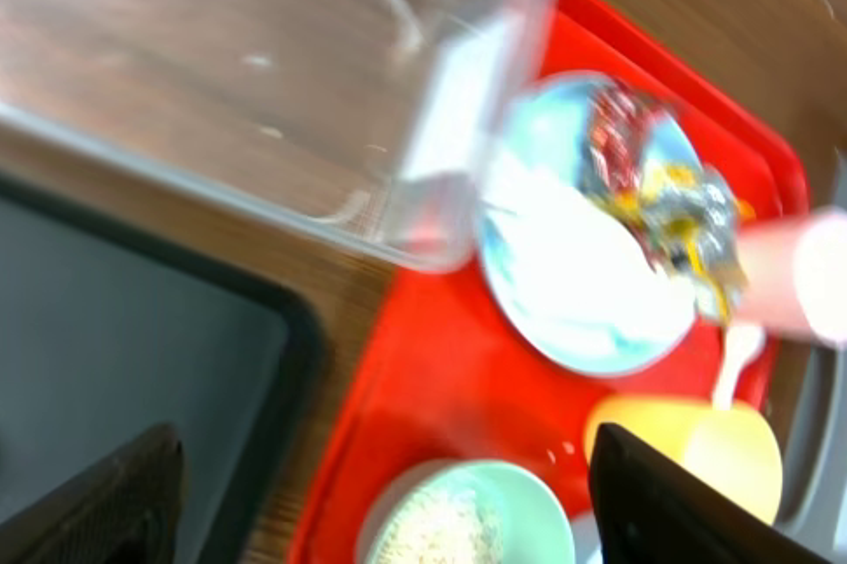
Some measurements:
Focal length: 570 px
Is the right half of the image free of the yellow cup?
=> no
If I crop the image to keep only what lies left of the gripper, will the yellow cup still be in the crop?
=> no
